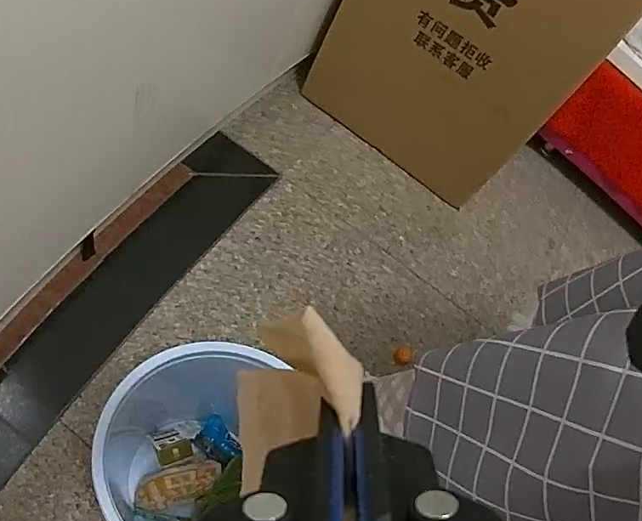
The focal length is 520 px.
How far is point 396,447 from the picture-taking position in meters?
0.10

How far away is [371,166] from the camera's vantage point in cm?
108.5

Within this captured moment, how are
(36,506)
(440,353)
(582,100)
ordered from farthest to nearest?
(582,100), (36,506), (440,353)

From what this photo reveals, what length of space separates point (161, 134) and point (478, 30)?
0.56 meters

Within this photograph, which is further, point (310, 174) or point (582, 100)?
point (582, 100)

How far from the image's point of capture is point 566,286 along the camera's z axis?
0.47 meters

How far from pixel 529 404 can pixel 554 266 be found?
93.0 cm

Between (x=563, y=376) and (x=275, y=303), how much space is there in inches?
24.06

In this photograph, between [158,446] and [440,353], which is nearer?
[440,353]

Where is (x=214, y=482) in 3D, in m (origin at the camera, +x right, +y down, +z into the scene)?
(-0.144, 0.294, 0.643)

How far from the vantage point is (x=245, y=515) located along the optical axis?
0.08 metres

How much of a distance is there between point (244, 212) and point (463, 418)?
64.3 cm

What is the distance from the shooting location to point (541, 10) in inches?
28.91

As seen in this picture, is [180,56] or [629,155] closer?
[180,56]

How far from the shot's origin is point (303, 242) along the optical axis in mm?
936

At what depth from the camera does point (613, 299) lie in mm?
396

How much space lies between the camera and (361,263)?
95.8cm

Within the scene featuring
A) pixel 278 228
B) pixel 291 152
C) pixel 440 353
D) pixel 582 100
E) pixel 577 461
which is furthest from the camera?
pixel 582 100

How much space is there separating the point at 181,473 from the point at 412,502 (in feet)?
2.10

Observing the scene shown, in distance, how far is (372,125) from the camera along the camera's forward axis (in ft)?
3.53

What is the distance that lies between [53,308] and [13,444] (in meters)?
0.22

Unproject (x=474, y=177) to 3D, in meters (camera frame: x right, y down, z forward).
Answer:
(0.317, -0.173, 1.039)

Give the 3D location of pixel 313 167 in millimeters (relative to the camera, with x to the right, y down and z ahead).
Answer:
(-16, -186, 1030)
